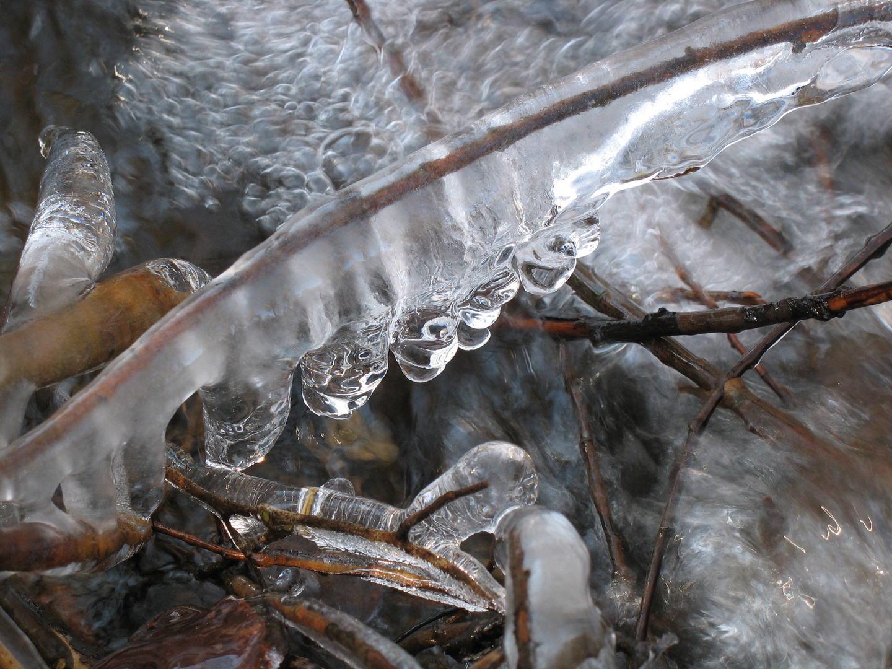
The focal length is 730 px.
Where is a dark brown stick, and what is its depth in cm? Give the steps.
Pixel: (305, 519)
Opposite edges: (168, 479), (487, 594)
Size in the image = √((487 - 168)² + (594 - 479)²) = 339 px
Physical size ≈ 15.0 cm
Distance from the camera = focal length × physical size / size in the image = 730 × 15.0 / 339 = 32.3 cm
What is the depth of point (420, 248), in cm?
30.8
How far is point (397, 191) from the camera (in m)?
0.296
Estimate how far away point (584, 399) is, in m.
0.435
